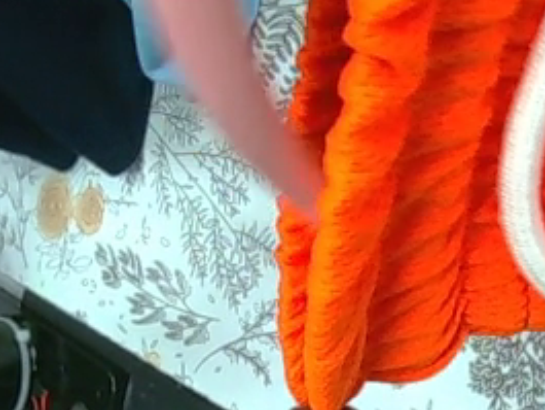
Q: What is the depth value of the point at [184, 283] (m)?
A: Maybe 0.403 m.
Q: What is the depth value of the point at [184, 182] (m)?
A: Maybe 0.413 m.
Q: What is the depth value of the point at [299, 17] (m)?
A: Maybe 0.367 m.
Q: What is the depth value of the point at [535, 380] (m)?
A: Maybe 0.263 m.
Q: What is the depth value of the point at [38, 260] (m)?
A: Maybe 0.509 m.
Q: What is the depth value of the point at [134, 31] (m)?
A: Maybe 0.402 m.
Q: The point at [221, 392] is how far from the camera (m)?
A: I'd say 0.375 m.
Q: Estimate the real-world distance between the point at [38, 260] and the point at [134, 31]. Measure in m.
A: ~0.176 m
